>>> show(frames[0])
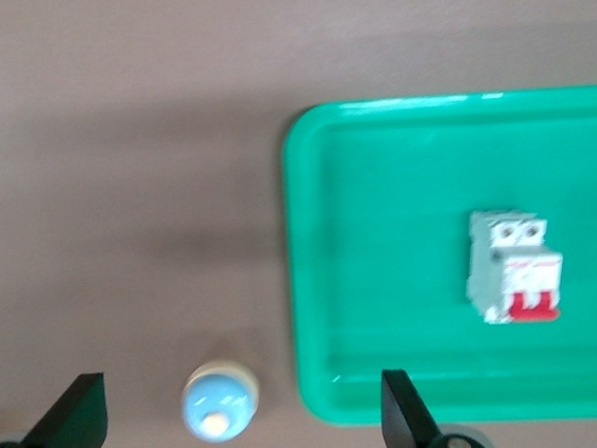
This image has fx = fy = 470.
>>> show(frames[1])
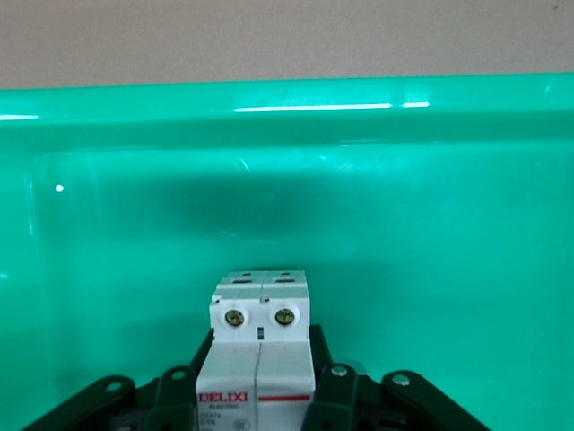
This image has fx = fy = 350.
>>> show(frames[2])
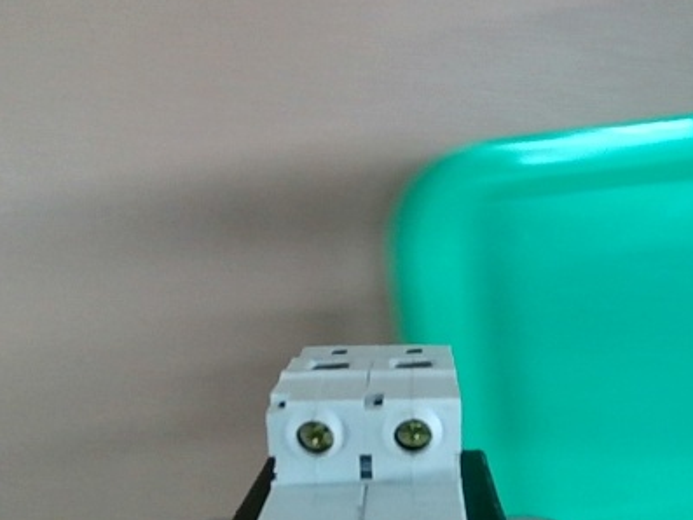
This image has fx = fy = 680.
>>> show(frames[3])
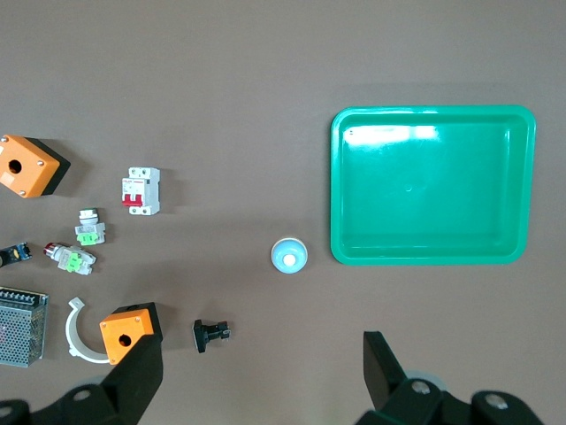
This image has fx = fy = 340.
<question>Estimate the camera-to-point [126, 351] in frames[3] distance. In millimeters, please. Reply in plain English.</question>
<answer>Point [126, 351] in frames[3] has a depth from the camera of 576 mm.</answer>
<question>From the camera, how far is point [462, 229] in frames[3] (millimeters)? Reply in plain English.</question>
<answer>In camera coordinates, point [462, 229] in frames[3] has a depth of 603 mm.</answer>
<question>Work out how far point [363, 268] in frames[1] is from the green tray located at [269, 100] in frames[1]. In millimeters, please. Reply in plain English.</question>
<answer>Measured point to point, point [363, 268] in frames[1] and the green tray located at [269, 100] in frames[1] are 95 mm apart.</answer>
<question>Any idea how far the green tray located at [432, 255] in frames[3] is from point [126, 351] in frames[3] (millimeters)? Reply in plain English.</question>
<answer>The distance of the green tray located at [432, 255] in frames[3] from point [126, 351] in frames[3] is about 549 mm.</answer>
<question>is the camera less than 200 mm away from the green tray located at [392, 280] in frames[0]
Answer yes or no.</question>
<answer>No</answer>
